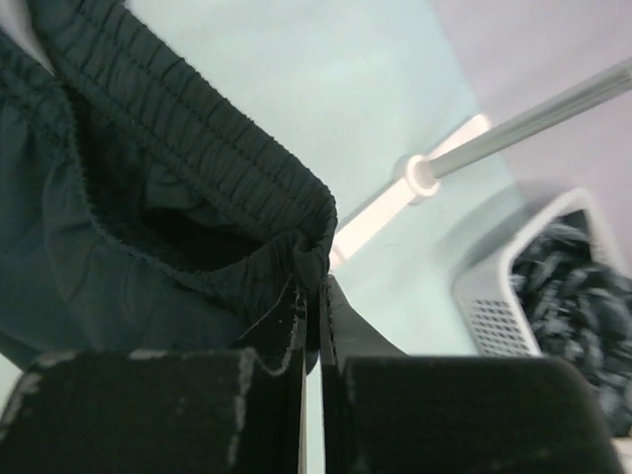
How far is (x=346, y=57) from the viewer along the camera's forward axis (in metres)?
0.502

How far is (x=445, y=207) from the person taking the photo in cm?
53.7

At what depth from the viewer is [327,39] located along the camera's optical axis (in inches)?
19.33

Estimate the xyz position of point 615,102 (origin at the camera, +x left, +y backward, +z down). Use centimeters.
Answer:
(-38.4, -49.8, -17.2)

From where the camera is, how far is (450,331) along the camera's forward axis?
0.492 m

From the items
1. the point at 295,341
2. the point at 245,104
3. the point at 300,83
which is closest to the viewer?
the point at 295,341

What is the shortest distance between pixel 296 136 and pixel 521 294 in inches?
14.34

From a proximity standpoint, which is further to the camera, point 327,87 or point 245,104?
point 327,87

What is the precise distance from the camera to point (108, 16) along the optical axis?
19.4 cm

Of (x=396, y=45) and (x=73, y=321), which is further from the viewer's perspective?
(x=396, y=45)

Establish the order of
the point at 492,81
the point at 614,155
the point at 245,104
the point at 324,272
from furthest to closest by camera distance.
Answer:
the point at 492,81 → the point at 614,155 → the point at 245,104 → the point at 324,272

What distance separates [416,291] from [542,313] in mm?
187

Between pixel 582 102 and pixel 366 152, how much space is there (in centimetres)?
22.7

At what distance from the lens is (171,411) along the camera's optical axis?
3.2 centimetres

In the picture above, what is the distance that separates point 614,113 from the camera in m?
0.503

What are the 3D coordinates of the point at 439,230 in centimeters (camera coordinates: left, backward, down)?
(-16.4, -52.2, -0.9)

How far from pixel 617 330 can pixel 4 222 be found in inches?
27.17

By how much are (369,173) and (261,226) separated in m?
0.322

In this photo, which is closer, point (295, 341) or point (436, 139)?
point (295, 341)

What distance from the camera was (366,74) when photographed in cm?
51.3

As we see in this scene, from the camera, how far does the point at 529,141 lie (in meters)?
0.598

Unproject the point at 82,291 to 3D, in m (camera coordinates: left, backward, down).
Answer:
(0.154, -0.258, 0.036)
